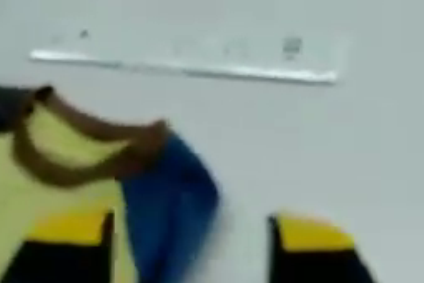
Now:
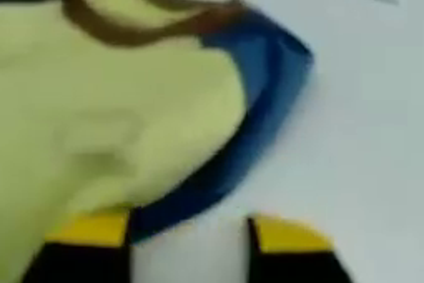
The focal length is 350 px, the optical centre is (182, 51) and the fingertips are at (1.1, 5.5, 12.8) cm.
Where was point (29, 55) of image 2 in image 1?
out of view
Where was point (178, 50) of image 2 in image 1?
[102, 194]
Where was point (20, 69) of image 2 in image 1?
out of view
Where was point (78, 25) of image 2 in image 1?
[24, 164]
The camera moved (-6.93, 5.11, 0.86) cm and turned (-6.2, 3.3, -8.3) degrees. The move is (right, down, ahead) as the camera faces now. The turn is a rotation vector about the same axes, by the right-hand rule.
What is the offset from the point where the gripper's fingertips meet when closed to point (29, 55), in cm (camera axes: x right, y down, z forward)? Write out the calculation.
In image 1: out of view, so can't triangulate
Estimated depth ≈ 19.5 cm
Right of the camera ≈ -9.2 cm
Down from the camera ≈ 0.2 cm
Offset = (right, down, depth) - fingertips = (-9.2, 0.2, 19.5) - (1.1, 5.5, 12.8) = (-10.3, -5.3, 6.7) cm
Between the fingers? no
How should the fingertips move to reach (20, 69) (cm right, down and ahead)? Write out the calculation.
In image 1: out of view, so can't triangulate
Estimated depth ≈ 18.7 cm
Right of the camera ≈ -9.3 cm
Down from the camera ≈ 1.0 cm
Offset = (right, down, depth) - fingertips = (-9.3, 1.0, 18.7) - (1.1, 5.5, 12.8) = (-10.4, -4.5, 5.9) cm
Between the fingers? no
